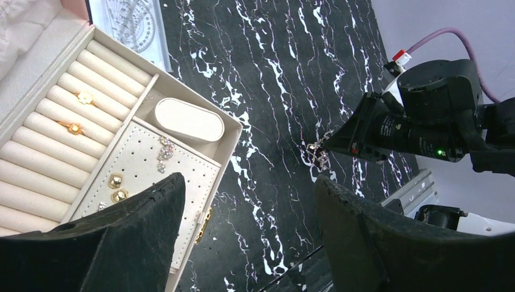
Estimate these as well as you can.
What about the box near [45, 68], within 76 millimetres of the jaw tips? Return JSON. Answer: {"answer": false}
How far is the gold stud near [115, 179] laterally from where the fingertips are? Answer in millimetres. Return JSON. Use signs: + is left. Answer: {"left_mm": 112}
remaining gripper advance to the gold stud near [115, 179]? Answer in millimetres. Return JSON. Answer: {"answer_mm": 37}
